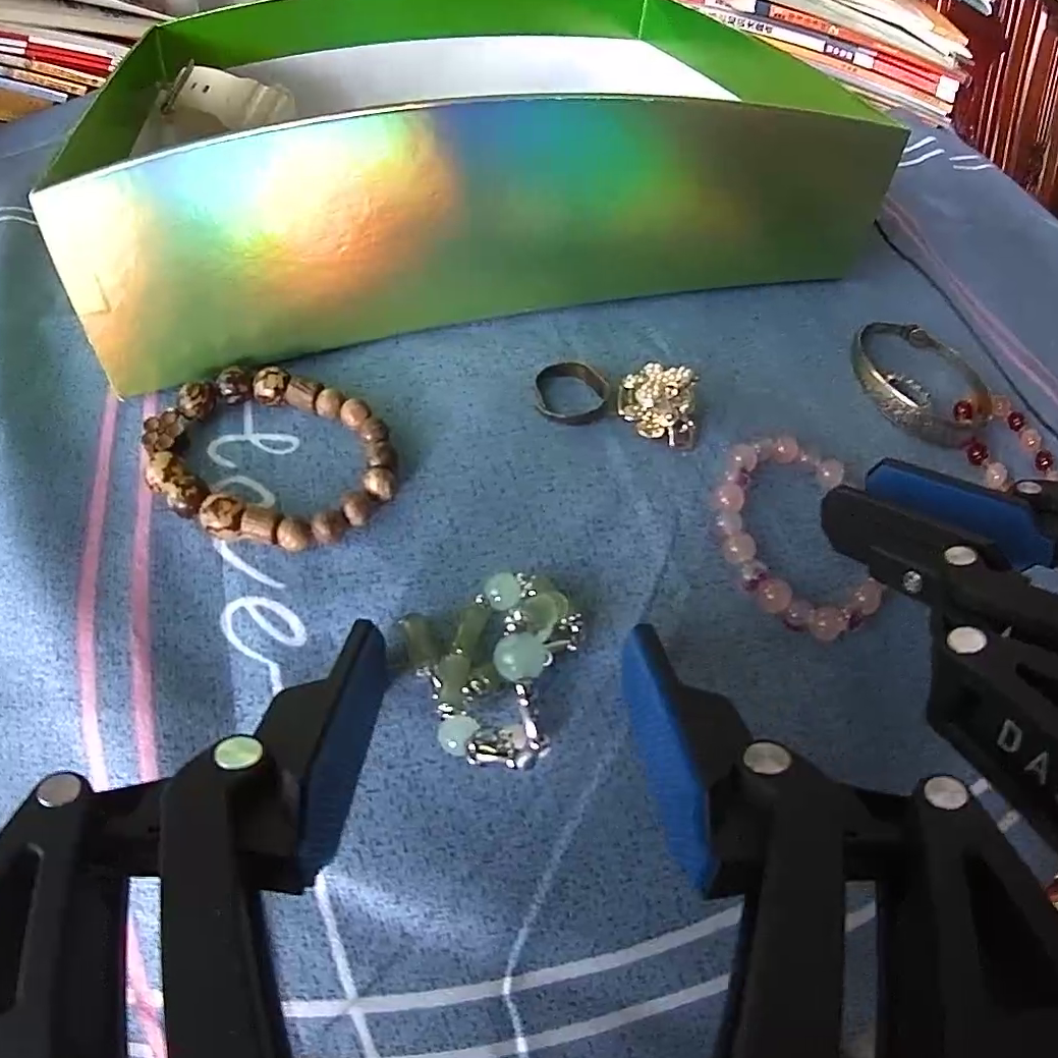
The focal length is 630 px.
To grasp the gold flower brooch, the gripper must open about 21mm.
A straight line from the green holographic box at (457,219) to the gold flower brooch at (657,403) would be 71mm long.
